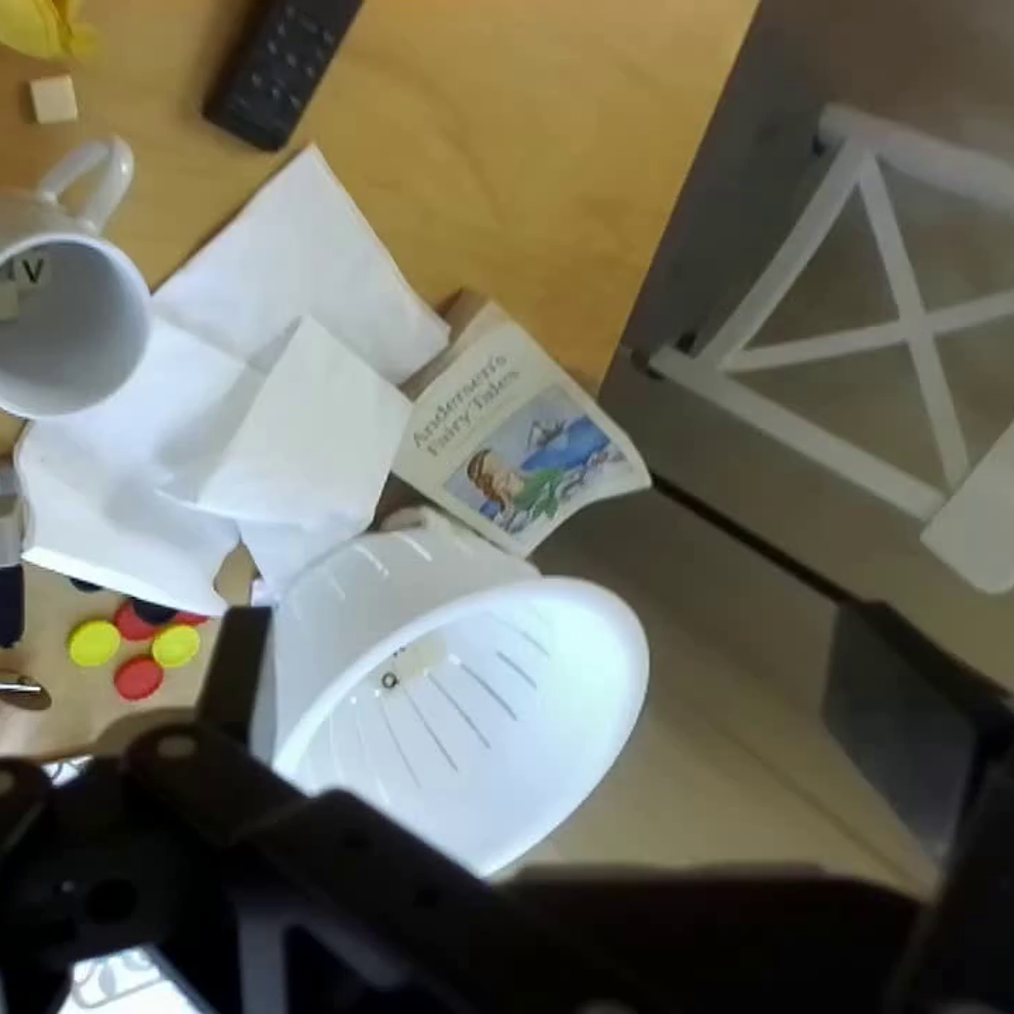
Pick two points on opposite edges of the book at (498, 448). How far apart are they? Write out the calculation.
Physical size ~ 12.4 cm
Edges: (441, 507), (570, 377)
Size in the image = sqrt((570 - 441)**2 + (507 - 377)**2) = 183 px
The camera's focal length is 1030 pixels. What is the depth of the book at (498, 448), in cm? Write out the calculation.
Distance from the camera = focal length * physical size / size in the image = 1030 * 12.4 / 183 = 69.8 cm
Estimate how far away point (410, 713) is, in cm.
74.2
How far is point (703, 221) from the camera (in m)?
1.36
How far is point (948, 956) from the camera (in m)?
0.07
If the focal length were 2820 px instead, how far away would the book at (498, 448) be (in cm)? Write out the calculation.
Distance from the camera = focal length * physical size / size in the image = 2820 * 12.4 / 183 = 191.1 cm
